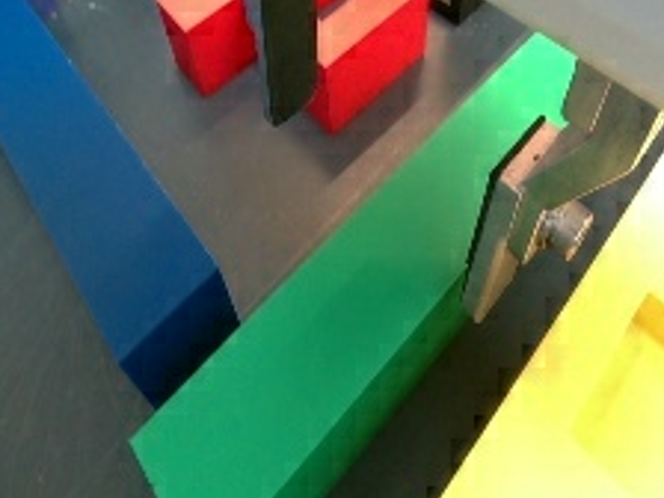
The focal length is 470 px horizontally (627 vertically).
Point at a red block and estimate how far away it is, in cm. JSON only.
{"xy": [377, 34], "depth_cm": 21.2}
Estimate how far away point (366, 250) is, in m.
0.149
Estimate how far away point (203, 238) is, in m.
0.201
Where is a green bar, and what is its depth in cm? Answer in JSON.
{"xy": [247, 452], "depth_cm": 12.4}
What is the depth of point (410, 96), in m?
0.232
